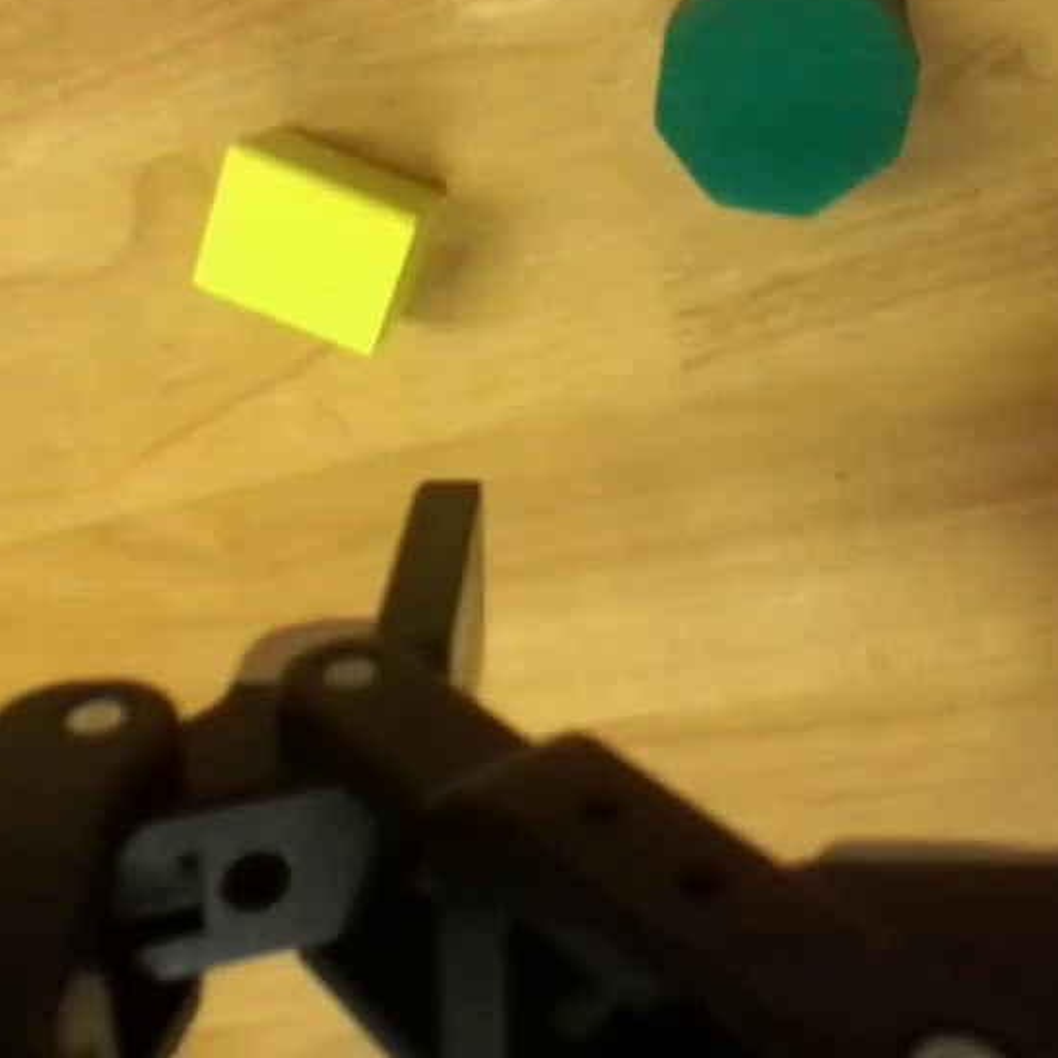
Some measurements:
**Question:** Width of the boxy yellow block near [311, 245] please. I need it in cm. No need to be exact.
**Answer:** I'd put it at 4 cm.

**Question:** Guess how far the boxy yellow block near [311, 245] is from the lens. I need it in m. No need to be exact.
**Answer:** It's about 0.24 m away.

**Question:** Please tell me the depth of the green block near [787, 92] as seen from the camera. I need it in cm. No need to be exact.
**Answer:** Looks like 21 cm.

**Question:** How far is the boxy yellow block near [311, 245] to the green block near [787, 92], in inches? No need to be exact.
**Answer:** roughly 3 in

